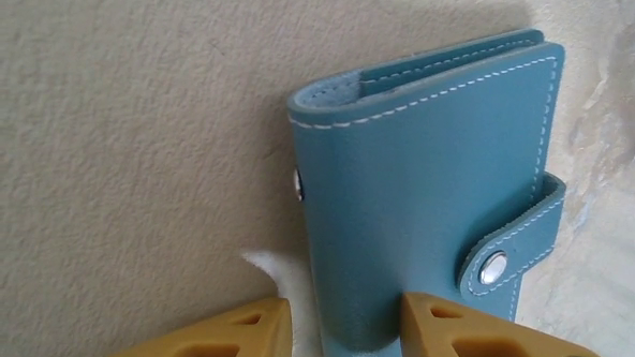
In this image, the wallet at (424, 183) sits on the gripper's right.
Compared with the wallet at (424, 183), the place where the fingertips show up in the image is lower.
